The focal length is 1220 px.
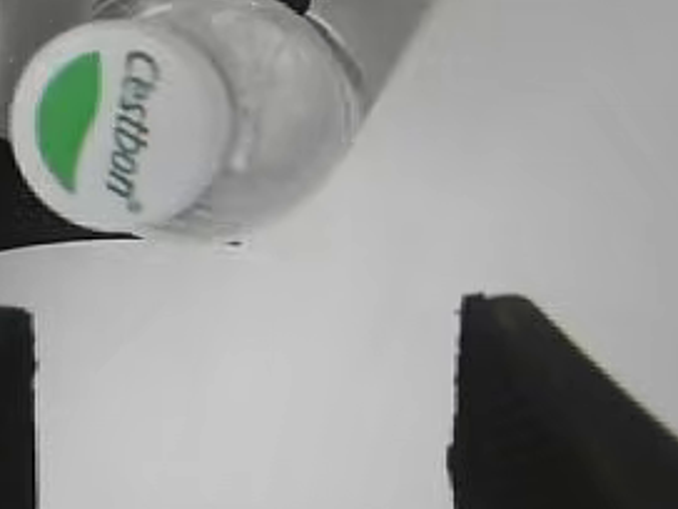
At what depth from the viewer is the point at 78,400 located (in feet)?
1.217

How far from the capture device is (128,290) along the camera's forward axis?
364 mm

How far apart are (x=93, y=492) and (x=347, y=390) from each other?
3.32 inches

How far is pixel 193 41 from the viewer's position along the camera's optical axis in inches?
7.33

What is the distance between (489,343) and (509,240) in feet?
0.808

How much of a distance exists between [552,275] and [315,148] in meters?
0.126

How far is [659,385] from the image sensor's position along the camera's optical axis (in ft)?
1.167

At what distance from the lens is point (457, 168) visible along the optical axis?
34.9 cm

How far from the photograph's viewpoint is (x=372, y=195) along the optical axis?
35.2 cm

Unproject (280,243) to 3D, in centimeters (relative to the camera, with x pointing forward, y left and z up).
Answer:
(35.7, 1.7, 0.3)

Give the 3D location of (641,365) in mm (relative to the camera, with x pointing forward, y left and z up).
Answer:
(355, -84, -30)

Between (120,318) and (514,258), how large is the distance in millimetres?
117

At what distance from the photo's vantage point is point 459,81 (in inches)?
13.57

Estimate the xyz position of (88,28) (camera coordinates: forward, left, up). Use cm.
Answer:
(17.8, 3.7, 3.4)

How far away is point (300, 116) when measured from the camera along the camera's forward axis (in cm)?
23.6

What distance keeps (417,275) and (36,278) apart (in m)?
0.114

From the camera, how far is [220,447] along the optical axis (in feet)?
1.212
